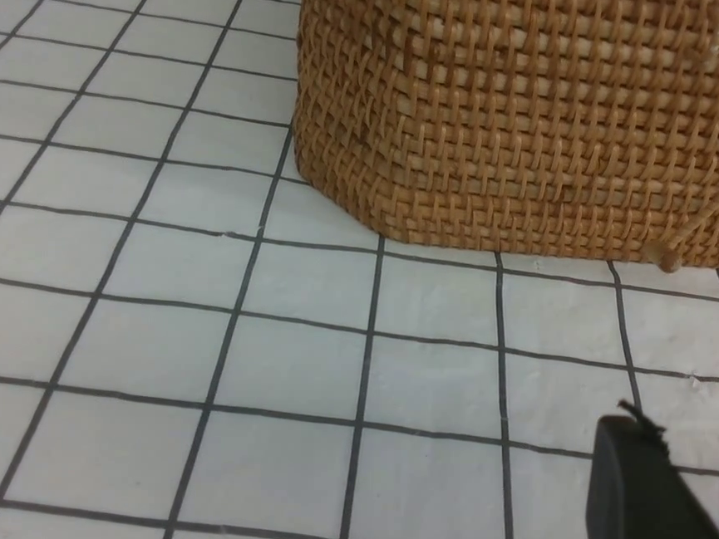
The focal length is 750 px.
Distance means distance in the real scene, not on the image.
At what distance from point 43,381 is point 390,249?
0.134 meters

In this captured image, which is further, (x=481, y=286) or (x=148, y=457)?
(x=481, y=286)

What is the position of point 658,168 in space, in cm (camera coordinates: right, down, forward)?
(11.1, -3.8, 27.4)

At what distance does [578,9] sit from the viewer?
235mm

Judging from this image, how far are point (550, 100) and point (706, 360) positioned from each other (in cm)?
11.5

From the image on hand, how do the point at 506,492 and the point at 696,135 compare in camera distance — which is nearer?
the point at 506,492

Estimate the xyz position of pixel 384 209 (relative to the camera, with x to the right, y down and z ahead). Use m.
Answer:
(0.010, -0.024, 0.294)

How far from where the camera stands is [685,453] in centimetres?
24.6

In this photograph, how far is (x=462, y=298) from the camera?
28.6 centimetres

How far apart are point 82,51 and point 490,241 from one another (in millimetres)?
225

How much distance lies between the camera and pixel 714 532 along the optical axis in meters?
0.084

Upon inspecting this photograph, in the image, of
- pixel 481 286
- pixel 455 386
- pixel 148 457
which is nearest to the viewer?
pixel 148 457

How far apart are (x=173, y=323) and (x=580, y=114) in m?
0.159

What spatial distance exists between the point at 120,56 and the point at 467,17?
8.26 inches

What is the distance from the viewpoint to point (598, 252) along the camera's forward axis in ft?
0.999

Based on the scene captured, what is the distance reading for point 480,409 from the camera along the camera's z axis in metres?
0.249

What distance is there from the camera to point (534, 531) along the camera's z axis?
220mm

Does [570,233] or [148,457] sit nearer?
[148,457]

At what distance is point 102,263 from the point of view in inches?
10.95

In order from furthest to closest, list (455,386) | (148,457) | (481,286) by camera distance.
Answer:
(481,286) > (455,386) > (148,457)

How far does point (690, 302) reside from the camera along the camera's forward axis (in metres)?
0.298

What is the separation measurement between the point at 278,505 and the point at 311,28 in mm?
171

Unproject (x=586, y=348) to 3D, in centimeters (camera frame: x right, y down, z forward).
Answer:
(8.4, 2.9, 27.4)
